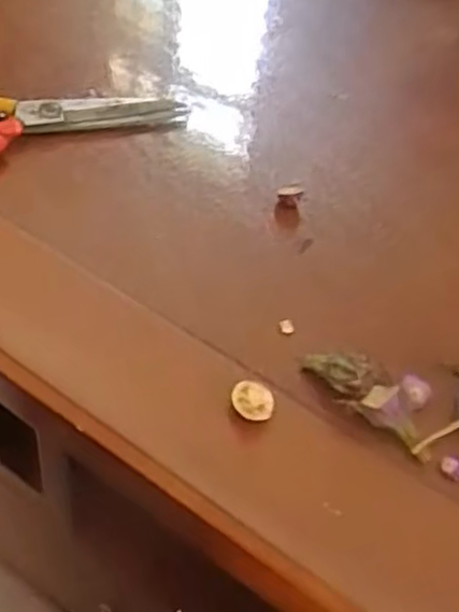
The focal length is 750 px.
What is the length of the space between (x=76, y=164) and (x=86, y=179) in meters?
0.014

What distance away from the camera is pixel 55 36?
21.80 inches

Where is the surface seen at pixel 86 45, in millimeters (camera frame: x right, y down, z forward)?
(-106, -194, 550)

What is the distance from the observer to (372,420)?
1.225ft

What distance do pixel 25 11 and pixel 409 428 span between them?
1.406 feet

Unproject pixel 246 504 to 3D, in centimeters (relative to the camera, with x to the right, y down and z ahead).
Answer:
(0.8, 9.2, 35.6)

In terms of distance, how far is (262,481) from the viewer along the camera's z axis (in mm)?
363

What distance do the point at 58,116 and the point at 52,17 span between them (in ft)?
0.425

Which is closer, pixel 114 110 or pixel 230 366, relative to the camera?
pixel 230 366

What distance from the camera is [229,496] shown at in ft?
1.166

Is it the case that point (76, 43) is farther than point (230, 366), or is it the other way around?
point (76, 43)

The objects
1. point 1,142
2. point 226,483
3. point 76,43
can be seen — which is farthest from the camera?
point 76,43

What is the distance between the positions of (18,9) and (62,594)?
0.449 m

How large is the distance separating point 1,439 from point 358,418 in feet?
0.884

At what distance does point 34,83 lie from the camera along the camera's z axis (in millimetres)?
548

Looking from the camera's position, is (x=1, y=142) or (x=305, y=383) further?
(x=1, y=142)

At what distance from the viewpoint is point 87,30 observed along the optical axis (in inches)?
22.06

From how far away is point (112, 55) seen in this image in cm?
54.7

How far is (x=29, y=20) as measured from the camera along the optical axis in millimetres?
564

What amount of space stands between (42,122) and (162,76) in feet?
0.412

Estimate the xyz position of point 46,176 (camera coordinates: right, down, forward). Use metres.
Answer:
(-0.113, -0.080, 0.460)

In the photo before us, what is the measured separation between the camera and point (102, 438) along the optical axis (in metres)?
0.356

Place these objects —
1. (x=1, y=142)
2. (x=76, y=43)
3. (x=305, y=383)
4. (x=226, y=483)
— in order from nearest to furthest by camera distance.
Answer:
(x=226, y=483), (x=305, y=383), (x=1, y=142), (x=76, y=43)
